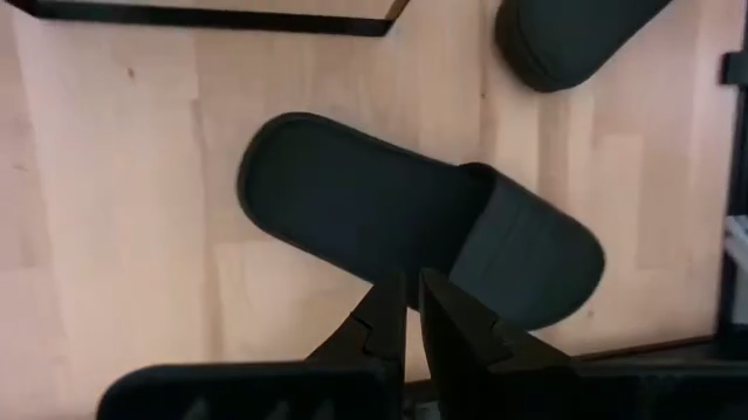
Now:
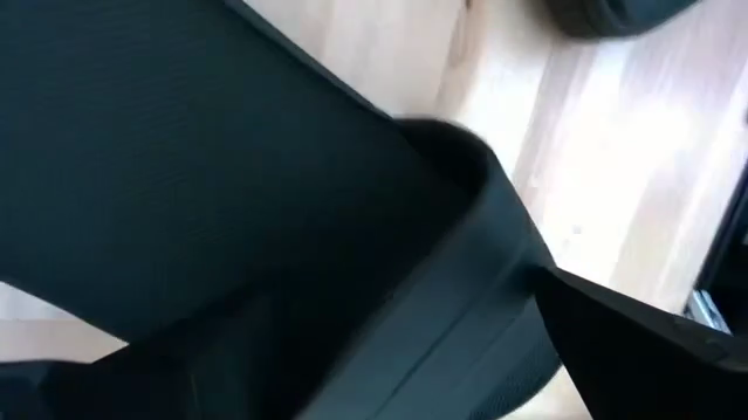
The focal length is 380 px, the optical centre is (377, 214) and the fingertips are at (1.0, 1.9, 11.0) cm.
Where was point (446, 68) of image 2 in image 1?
[480, 129]
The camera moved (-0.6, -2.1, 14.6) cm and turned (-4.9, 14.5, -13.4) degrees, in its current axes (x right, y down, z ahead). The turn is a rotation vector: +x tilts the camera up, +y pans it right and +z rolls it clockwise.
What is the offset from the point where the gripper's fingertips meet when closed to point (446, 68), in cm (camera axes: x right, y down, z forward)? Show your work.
Match in image 1: (480, 129)
Lens distortion: small
Corrected for the turn = (480, 129) rotated by (4.9, -14.5, 13.4) degrees = (403, 113)
Disparity in y = 113 - 68 = 45 px
Pixels from centre = 113 - 214 = -101 px
Depth = (focal length * move down - pixels from centre * move ahead) / disparity = (380 * (-2.1) - (-101) * 14.6) / 45 = (-798 - (-1474.6)) / 45 = 676.6 / 45 = 15.0 cm
Right of the camera = (x - centre x) * depth / focal length = (446 - 377) * 15.0 / 380 = 2.7 cm
Down from the camera = (y - centre y) * depth / focal length = (68 - 214) * 15.0 / 380 = -5.8 cm
Offset = (right, down, depth) - fingertips = (2.7, -5.8, 15.0) - (1.0, 1.9, 11.0) = (1.7, -7.7, 4.0) cm
Between the fingers? no
